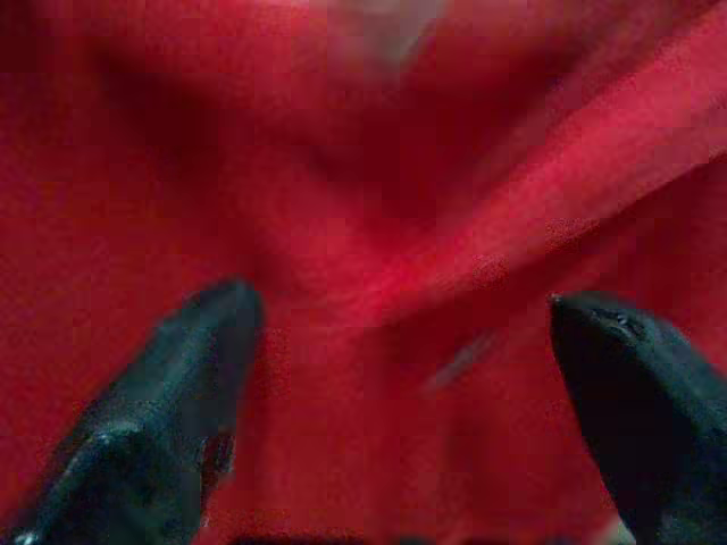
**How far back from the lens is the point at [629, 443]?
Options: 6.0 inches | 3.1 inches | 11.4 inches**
3.1 inches

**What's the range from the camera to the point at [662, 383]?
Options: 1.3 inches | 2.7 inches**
2.7 inches

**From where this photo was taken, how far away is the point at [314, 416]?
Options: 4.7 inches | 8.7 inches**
4.7 inches

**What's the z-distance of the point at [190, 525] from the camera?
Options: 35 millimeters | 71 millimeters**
71 millimeters

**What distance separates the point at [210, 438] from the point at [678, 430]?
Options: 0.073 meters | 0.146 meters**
0.073 meters

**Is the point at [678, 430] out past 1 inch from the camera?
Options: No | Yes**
Yes

